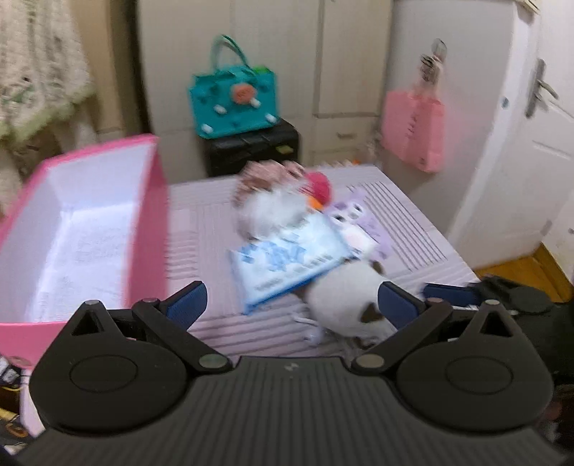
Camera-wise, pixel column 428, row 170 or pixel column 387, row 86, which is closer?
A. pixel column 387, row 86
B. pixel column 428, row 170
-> B
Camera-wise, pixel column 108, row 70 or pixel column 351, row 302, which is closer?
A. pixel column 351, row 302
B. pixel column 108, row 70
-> A
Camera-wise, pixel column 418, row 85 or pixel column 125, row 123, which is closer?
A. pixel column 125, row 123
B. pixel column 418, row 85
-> B
